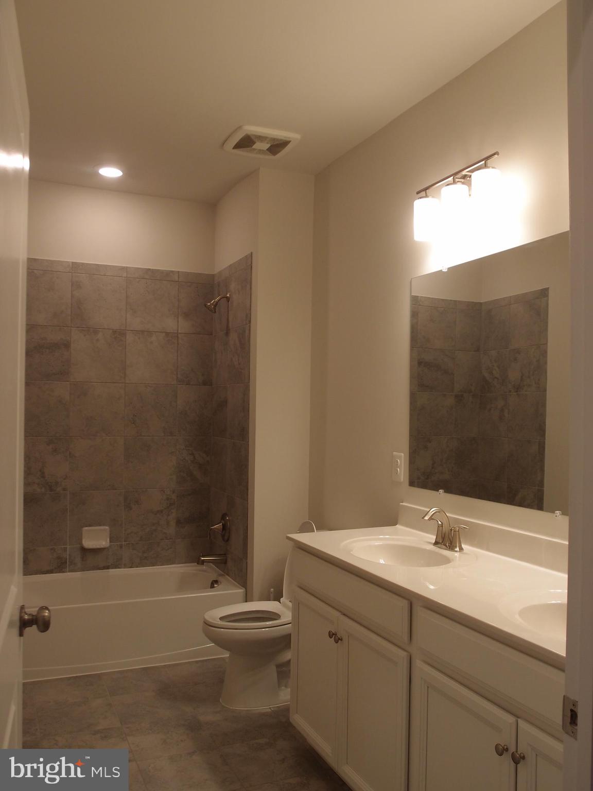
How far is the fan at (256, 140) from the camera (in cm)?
341.5
